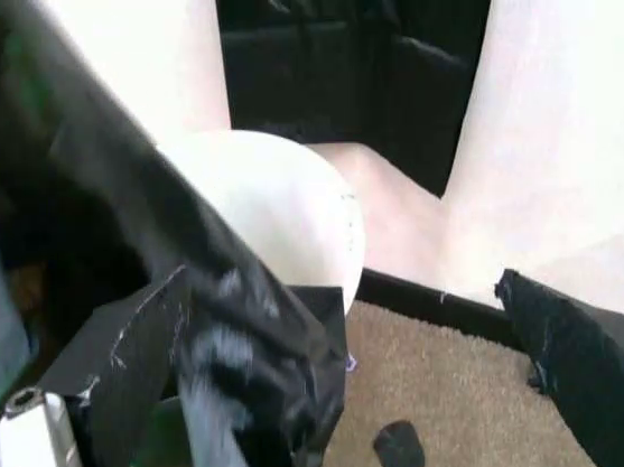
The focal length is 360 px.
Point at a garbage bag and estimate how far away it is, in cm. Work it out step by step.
Pixel: (376, 73)
Edges: (229, 97), (468, 97)
Span in pixels = 468 - 229 = 239 px
Real span ≈ 27.9 cm
Distance from the camera = focal length × real span / span in pixels = 360 × 27.9 / 239 = 42.0 cm
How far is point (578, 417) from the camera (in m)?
0.088
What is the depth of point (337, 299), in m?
0.255
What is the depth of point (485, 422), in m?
0.510
